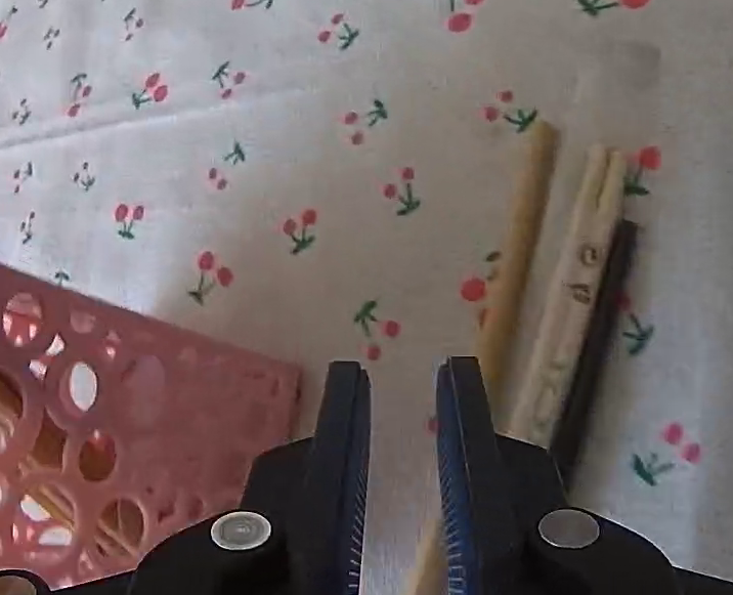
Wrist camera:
Now determine: the surface at 319,465 or the loose chopsticks at 562,306, which is farther from the camera? Reply in plain English.
=> The farther one is the loose chopsticks at 562,306.
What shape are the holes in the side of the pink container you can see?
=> Round or oval
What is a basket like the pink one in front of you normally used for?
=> It is normally used for holding and organising small items.
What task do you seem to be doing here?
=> I seem to be picking up the sticks lying on the cloth, perhaps to put them in the basket.
how far is it the surface at 301,512 to the loose chopsticks at 562,306
Reply in plain English.
=> Approximately 0.084 metres.
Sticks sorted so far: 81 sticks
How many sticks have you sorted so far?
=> I have sorted 81 sticks so far.
Please compute the straight-line distance between the pink basket at 72,409 and the surface at 82,115. Reply in plain English.
=> Around 0.159 metres.
